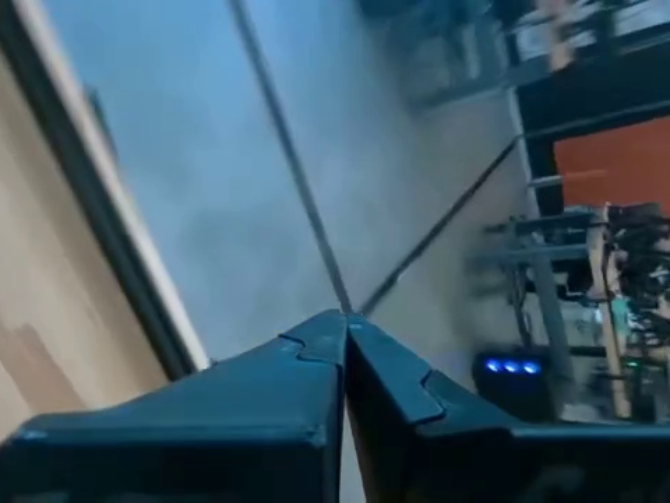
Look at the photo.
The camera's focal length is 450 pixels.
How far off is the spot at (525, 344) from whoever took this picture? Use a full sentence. The spot at (525, 344) has a depth from the camera of 11.4 ft.
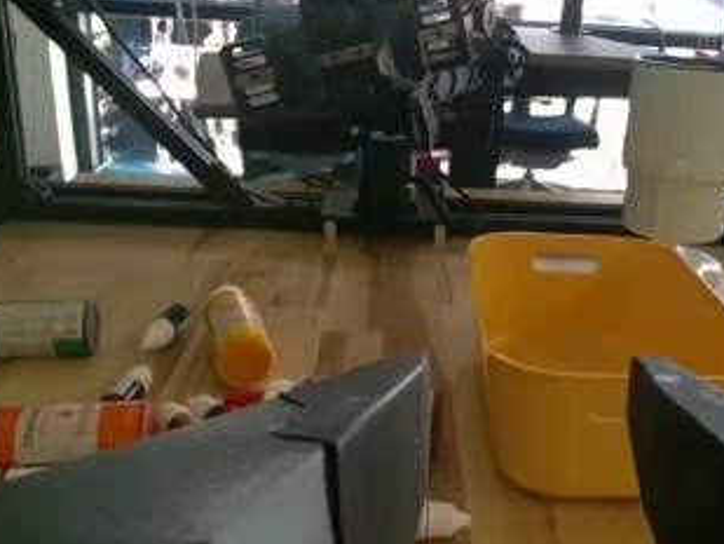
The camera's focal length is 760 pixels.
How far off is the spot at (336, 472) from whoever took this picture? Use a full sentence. The spot at (336, 472) has a depth from the camera of 0.2 ft.
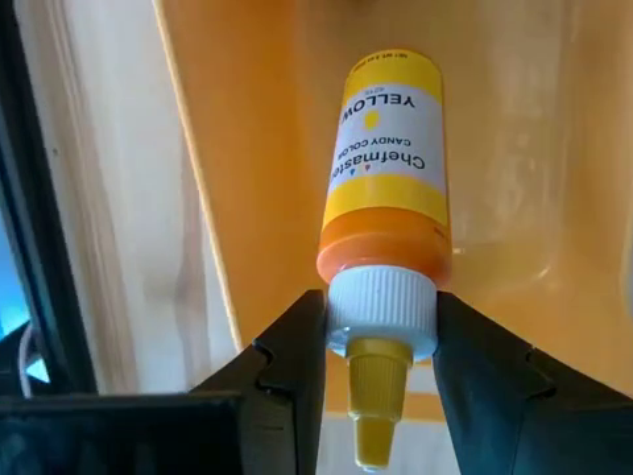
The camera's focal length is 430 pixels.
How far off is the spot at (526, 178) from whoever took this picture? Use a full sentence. The spot at (526, 178) has a depth from the camera of 0.6 ft.
